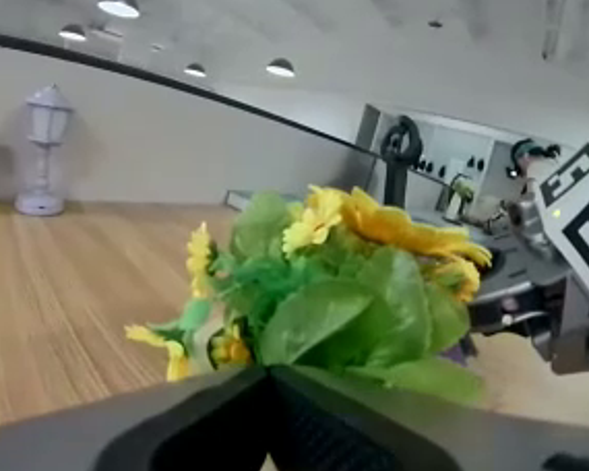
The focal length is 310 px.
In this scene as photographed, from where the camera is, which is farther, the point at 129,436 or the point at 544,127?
the point at 544,127

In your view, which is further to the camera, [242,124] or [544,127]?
[544,127]

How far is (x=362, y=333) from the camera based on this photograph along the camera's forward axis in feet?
0.43

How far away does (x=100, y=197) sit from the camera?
0.51 metres

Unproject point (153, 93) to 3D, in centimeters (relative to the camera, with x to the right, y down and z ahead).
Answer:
(-26.0, -26.5, 51.1)

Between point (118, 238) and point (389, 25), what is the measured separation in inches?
234.90

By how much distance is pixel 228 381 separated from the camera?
0.318 feet

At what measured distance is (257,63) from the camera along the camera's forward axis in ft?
19.38

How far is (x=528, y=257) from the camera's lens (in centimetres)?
19.8

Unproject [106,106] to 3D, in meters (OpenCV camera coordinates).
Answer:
(-0.321, -0.221, 0.451)

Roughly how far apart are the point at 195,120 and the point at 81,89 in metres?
0.24

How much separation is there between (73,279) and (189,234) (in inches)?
9.14

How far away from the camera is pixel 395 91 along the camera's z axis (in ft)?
17.05

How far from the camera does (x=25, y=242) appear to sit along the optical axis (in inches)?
11.58

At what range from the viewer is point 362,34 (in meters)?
5.05

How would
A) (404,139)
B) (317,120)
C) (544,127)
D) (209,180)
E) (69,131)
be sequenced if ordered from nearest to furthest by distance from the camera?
1. (69,131)
2. (209,180)
3. (404,139)
4. (544,127)
5. (317,120)

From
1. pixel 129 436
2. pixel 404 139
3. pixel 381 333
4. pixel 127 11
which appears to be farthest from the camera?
pixel 127 11

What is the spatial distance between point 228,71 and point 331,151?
612.2cm

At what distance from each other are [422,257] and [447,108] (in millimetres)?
5812

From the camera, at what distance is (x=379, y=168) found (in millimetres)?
1393

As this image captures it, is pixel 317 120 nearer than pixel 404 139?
No

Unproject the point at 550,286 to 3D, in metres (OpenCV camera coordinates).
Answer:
(0.159, 0.033, 0.166)

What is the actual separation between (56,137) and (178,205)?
296 mm
